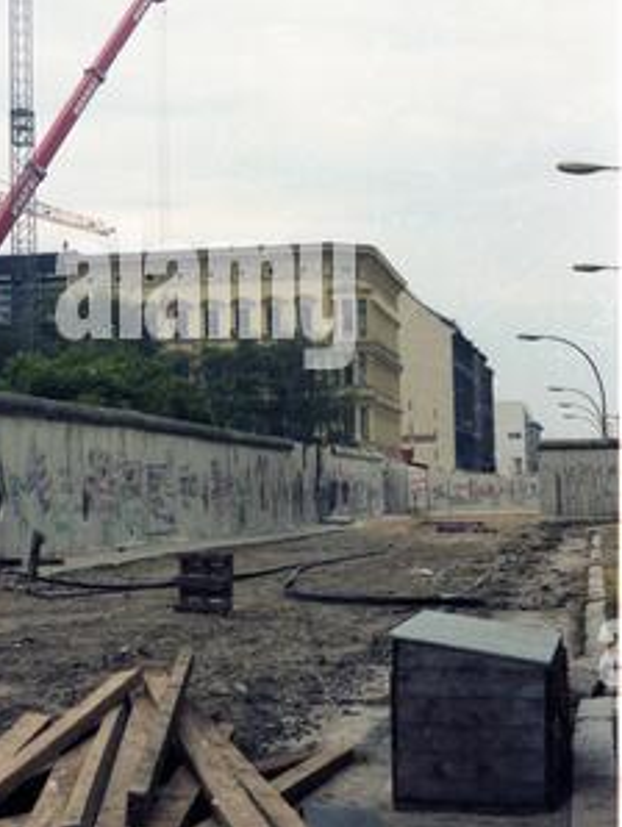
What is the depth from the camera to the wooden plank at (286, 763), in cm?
740.8
